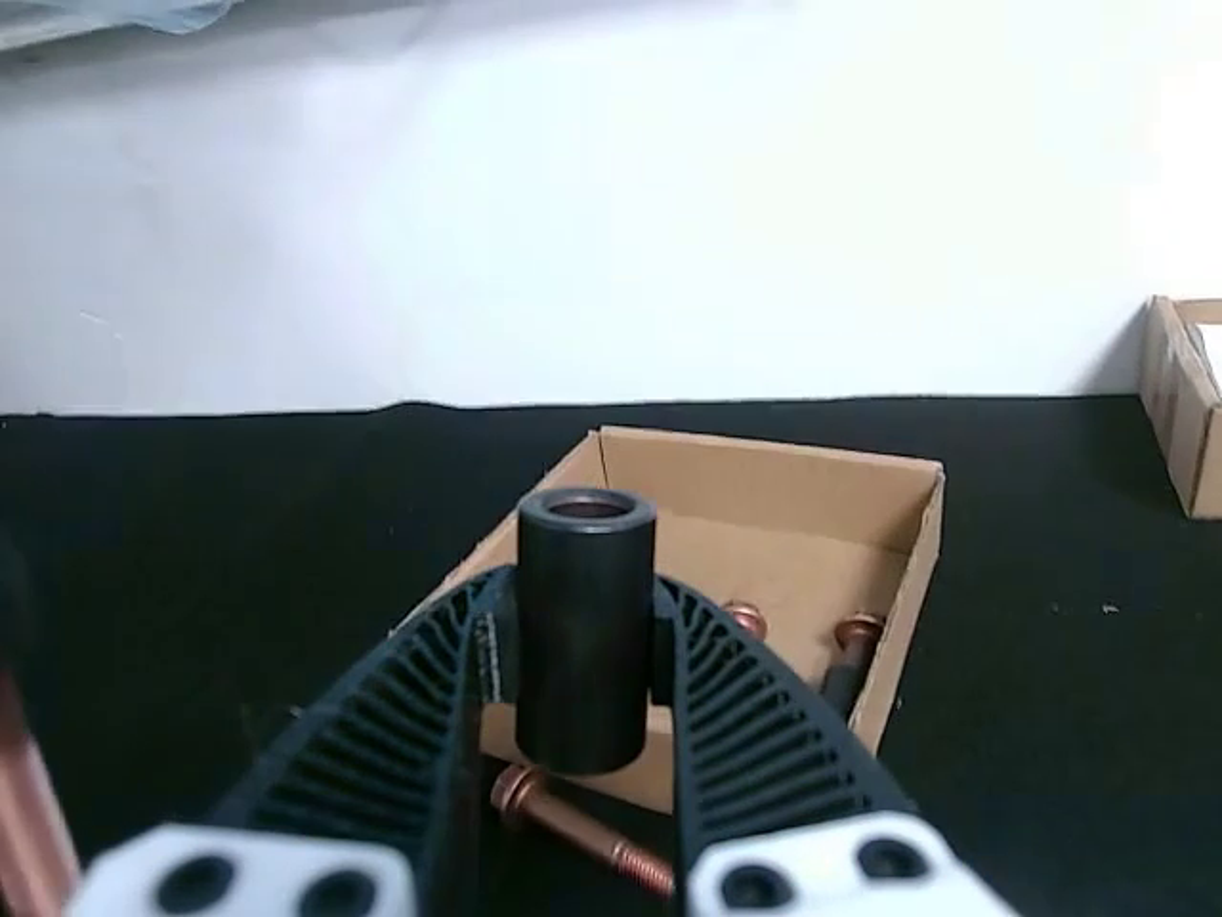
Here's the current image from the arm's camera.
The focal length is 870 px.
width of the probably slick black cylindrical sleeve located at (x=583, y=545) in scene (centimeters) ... 1.8
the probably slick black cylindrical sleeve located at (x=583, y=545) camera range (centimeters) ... 11.8
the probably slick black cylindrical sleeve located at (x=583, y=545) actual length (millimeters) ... 41
